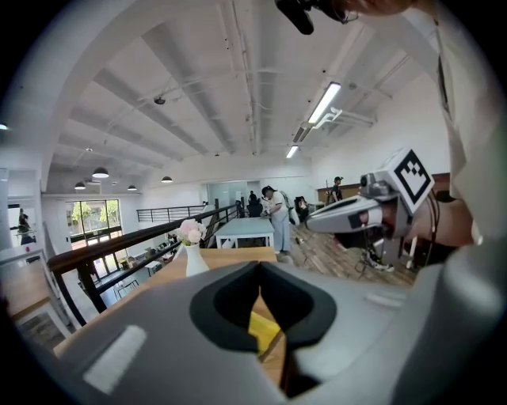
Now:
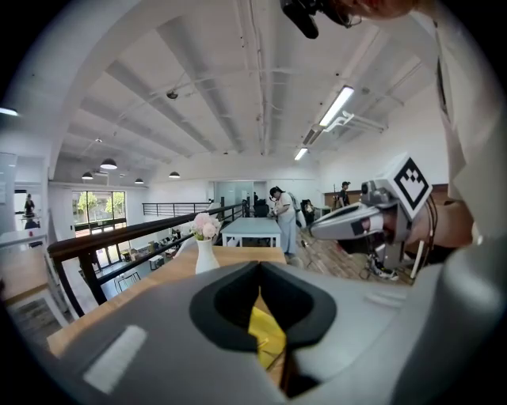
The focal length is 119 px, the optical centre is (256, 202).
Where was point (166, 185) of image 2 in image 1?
[159, 190]
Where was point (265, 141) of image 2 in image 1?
[256, 140]
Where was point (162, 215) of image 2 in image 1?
[156, 221]
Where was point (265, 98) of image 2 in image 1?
[253, 98]
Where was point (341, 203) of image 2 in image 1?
[335, 198]
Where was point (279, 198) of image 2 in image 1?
[271, 198]
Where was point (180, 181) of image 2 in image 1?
[173, 185]
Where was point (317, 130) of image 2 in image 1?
[306, 127]
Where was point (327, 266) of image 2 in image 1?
[323, 261]
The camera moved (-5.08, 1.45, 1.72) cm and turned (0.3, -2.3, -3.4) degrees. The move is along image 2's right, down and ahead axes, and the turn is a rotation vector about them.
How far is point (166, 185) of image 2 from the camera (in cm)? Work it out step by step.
Same point in image 1: (159, 190)
Lens distortion: too large to triangulate
Depth ≈ 585.0 cm
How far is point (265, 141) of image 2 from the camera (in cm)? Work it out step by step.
Same point in image 1: (256, 140)
Lens distortion: small
With the camera's turn undone = (256, 140) rotated by (-0.3, 2.3, 3.4) degrees = (264, 141)
Disparity in x = 264 − 265 = -1 px, too small to triangulate
Depth ≈ 423.7 cm
